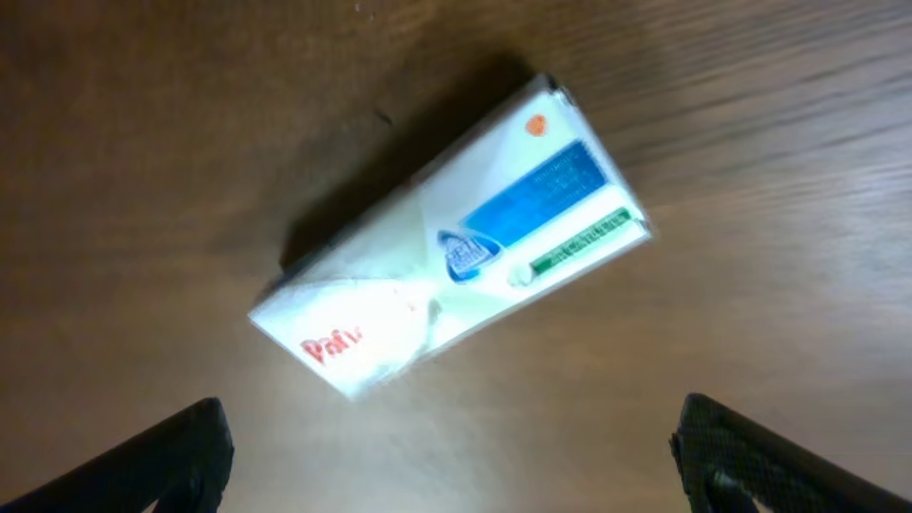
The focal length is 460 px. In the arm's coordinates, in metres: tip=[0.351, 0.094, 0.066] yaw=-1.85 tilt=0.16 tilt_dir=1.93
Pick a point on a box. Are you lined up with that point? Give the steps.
Box: at (517, 213)
Going straight down, the gripper lands at: (475, 289)
Gap right in the image ≈ 0.011 m
Gap up in the image ≈ 0.025 m
Image right, in the arm's axes = (cos(yaw), sin(yaw)) = (cos(-1.85), sin(-1.85)) = (-0.276, -0.961)
Image up, in the arm's axes = (-sin(yaw), cos(yaw)) = (0.961, -0.276)
Move = gap right × image right + gap up × image up = 0.011 × (-0.276, -0.961) + 0.025 × (0.961, -0.276) = (0.021, -0.017) m
New position = tip + move = (0.351, 0.094) + (0.021, -0.017) = (0.372, 0.077) m
Length of the move = √(0.021² + (-0.017)²) = 0.027 m
Lined up (within 0.02 m)? 0.027 ≥ 0.02, so no
